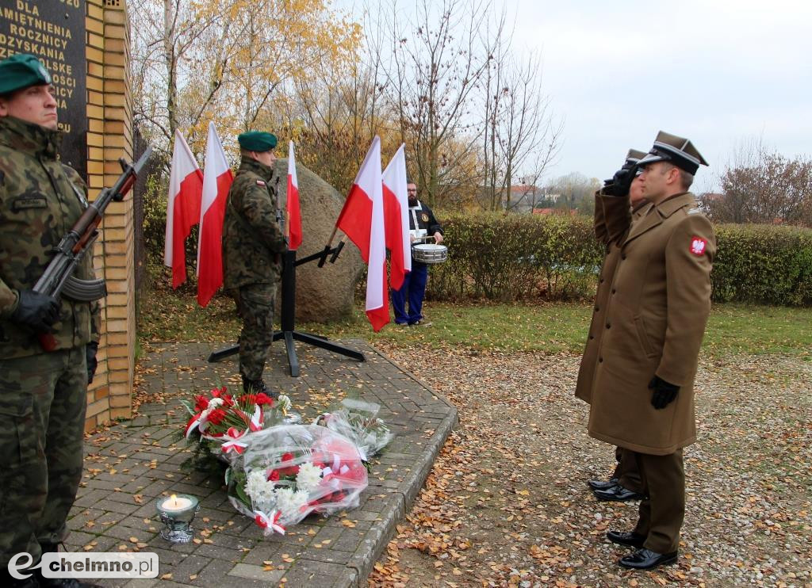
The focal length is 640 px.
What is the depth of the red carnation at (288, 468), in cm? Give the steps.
Opposite edges: (288, 452), (288, 475)
Real size ≈ 13.1 cm
Apparent size = 475 - 452 = 23 px
Distance = focal length · real size / apparent size = 640 · 13.1 / 23 = 364.5 cm
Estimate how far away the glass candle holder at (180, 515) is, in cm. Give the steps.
Opposite edges: (177, 494), (177, 543)
Real size ≈ 24.4 cm
Apparent size = 543 - 494 = 49 px
Distance = focal length · real size / apparent size = 640 · 24.4 / 49 = 318.7 cm
